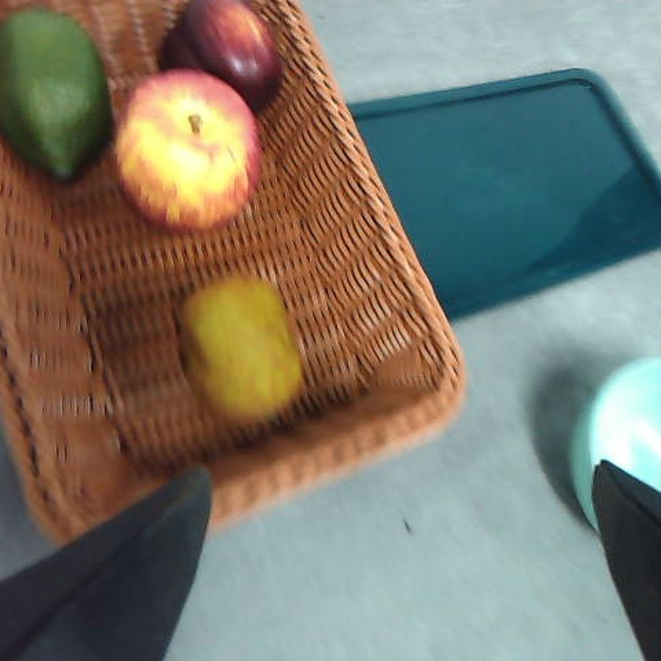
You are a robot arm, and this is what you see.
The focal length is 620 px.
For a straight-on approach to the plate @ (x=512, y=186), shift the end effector 7.6 cm right and 1.2 cm up.
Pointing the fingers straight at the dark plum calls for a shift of 9.2 cm left and 9.7 cm up.
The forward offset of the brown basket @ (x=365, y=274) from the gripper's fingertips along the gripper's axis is 22.5 cm.
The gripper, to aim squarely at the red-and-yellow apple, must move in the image up.
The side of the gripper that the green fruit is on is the left.
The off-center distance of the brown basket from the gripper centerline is 2.2 cm left.
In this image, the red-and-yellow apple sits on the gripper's left.
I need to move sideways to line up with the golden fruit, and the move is 7.7 cm left.
